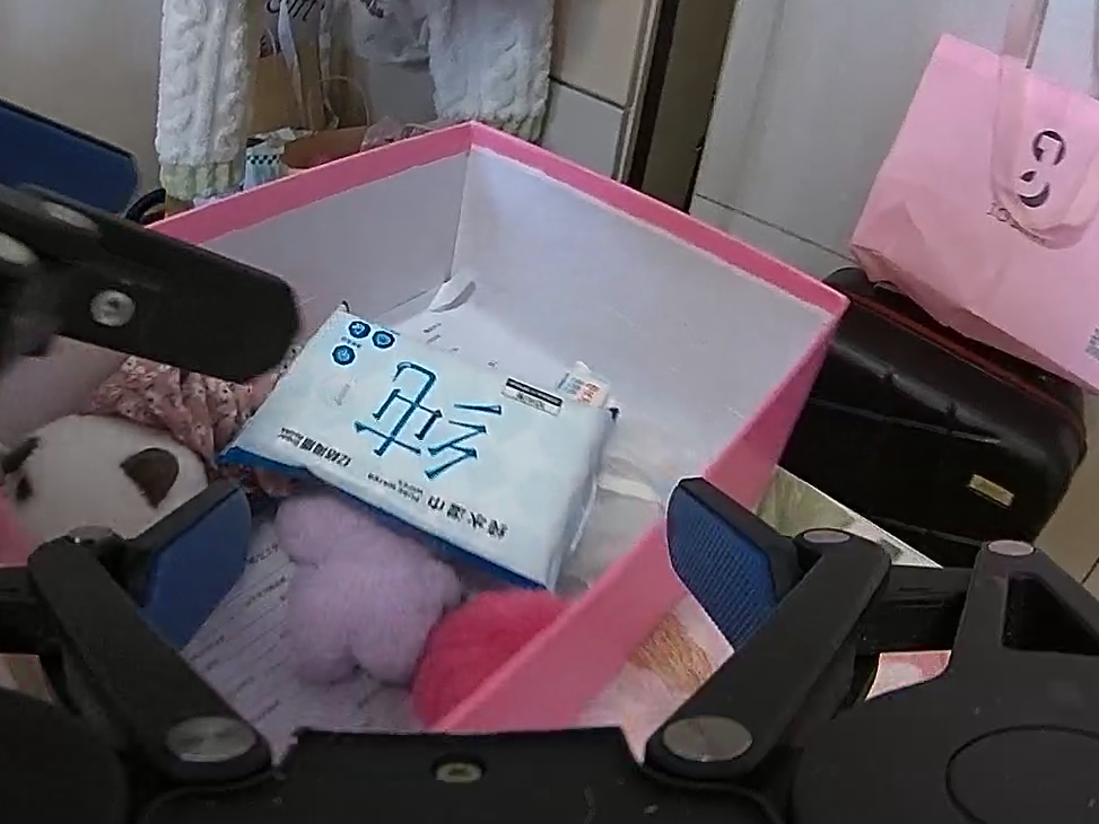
Q1. Which is farther out, the purple plush at (364,604) or the pink box at (565,268)?
A1. pink box

Q2. Where along the depth axis is the panda plush at (113,472), counting from the camera, in centimeters? Leave out the unit.
A2. 24.7

Q3. Quick check: the purple plush at (364,604) wider than 3 cm?
A3. yes

